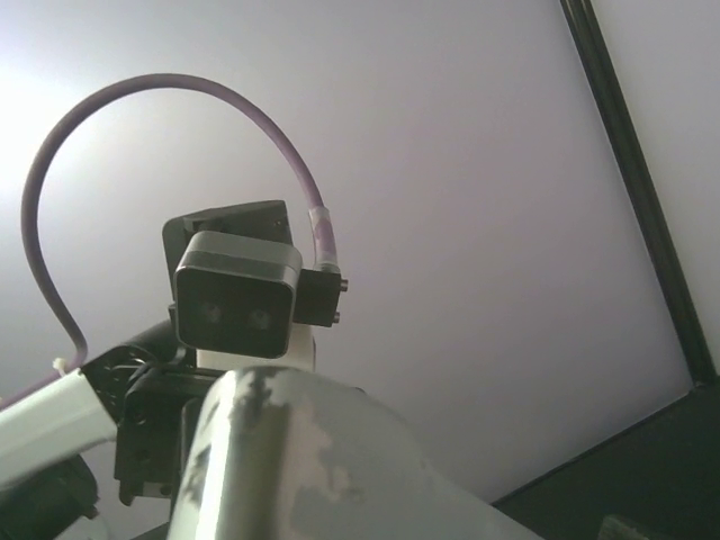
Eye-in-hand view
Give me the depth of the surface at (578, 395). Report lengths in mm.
Close to 784 mm.
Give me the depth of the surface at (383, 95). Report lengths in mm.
Close to 710 mm.
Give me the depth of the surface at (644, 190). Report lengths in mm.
Close to 744 mm.
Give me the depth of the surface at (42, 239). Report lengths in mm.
Close to 677 mm.
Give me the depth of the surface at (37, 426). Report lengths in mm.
Close to 359 mm.
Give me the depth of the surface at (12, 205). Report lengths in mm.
Close to 670 mm.
